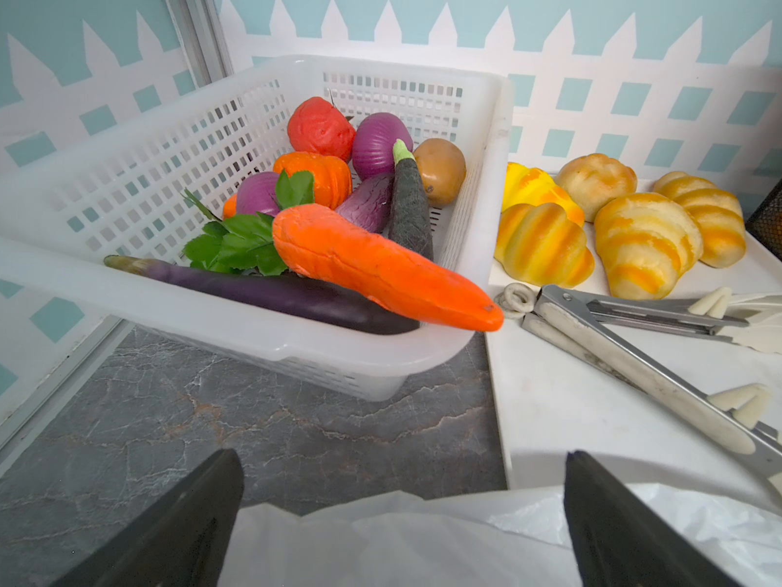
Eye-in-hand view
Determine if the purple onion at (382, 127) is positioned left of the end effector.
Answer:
Yes
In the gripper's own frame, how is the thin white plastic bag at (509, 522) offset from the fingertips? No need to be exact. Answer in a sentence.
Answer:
The fingertips will meet the thin white plastic bag at (509, 522) after a gripper-frame move of 5 cm right, 7 cm down and 2 cm forward.
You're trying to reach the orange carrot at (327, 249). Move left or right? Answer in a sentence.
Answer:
To line up with the orange carrot at (327, 249), the gripper must shift left.
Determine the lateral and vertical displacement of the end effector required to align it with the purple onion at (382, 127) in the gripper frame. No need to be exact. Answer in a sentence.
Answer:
The alignment correction needed for the purple onion at (382, 127) in the gripper's frame is 1 cm left and 7 cm up.
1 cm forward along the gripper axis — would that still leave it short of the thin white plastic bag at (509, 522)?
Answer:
Yes
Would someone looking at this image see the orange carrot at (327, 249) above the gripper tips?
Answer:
Yes.
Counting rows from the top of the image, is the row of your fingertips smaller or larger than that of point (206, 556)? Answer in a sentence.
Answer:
The row number is smaller for the fingertips.
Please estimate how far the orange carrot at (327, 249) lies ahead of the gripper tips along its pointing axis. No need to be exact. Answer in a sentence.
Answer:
Along where the gripper points, the separation between its tips and the orange carrot at (327, 249) is 8 cm.
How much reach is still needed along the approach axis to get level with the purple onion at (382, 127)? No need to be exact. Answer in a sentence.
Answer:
The gripper's remaining advance to be level with the purple onion at (382, 127) is 30 cm.
